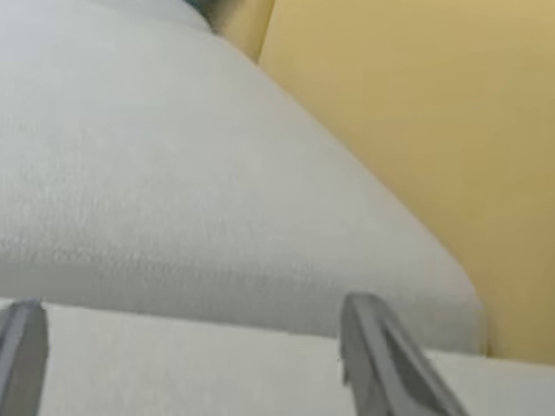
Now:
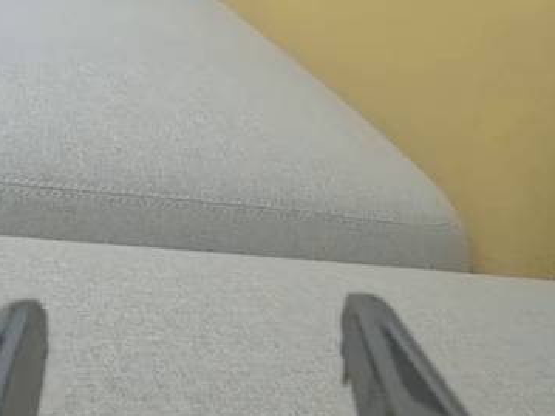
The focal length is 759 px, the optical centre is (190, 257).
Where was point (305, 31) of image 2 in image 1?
[337, 100]
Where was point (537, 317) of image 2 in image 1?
[542, 408]
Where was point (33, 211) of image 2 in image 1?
[62, 275]
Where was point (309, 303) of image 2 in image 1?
[318, 386]
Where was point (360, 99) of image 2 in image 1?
[388, 171]
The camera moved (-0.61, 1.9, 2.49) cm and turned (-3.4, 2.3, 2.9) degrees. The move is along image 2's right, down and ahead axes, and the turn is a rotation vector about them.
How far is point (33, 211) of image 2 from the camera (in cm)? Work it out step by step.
Match in image 1: (62, 275)
Lens distortion: small
Without the rotation = (62, 275) rotated by (3.4, -2.3, -2.9) degrees = (30, 237)
Shift in y = 237 − 211 = 26 px
Pixels from centre = 237 − 257 = -20 px
Depth = (focal length × move down − pixels from centre × move ahead) / shift = (759 × 1.9 − (-20) × 2.49) / 26 = (1442.1 − (-49.8)) / 26 = 1491.9 / 26 = 57.4 cm
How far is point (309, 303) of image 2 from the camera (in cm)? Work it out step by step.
Match in image 1: (318, 386)
Lens distortion: small
Without the rotation = (318, 386) rotated by (3.4, -2.3, -2.9) degrees = (291, 334)
Shift in y = 334 − 303 = 31 px
Pixels from centre = 334 − 257 = 77 px
Depth = (focal length × move down − pixels from centre × move ahead) / shift = (759 × 1.9 − 77 × 2.49) / 31 = (1442.1 − 191.73) / 31 = 1250.37 / 31 = 40.3 cm
